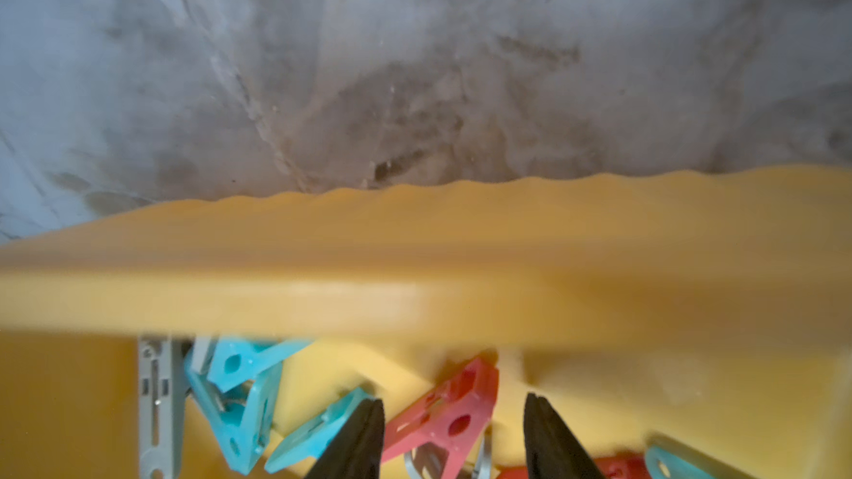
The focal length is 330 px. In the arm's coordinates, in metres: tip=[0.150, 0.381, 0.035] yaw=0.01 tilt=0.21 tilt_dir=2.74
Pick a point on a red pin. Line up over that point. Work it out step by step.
Red pin: at (450, 423)
Going straight down, the gripper lands at: (458, 414)
Offset right in the picture ≈ -0.002 m
Offset up in the picture ≈ -0.004 m
Picture right, in the arm's axes = (cos(yaw), sin(yaw)) = (cos(0.01), sin(0.01)) = (1.000, 0.010)
Picture up, in the arm's axes = (-sin(yaw), cos(yaw)) = (-0.010, 1.000)
Move = offset right · picture right + offset up · picture up = -0.002 · (1.000, 0.010) + (-0.004) · (-0.010, 1.000) = (-0.002, -0.004) m
Target = tip + move = (0.150, 0.381) + (-0.002, -0.004) = (0.148, 0.377) m
Distance to move = √((-0.002)² + (-0.004)²) = 0.004 m
Lined up to begin with (within 0.02 m)? 0.004 < 0.02, so yes
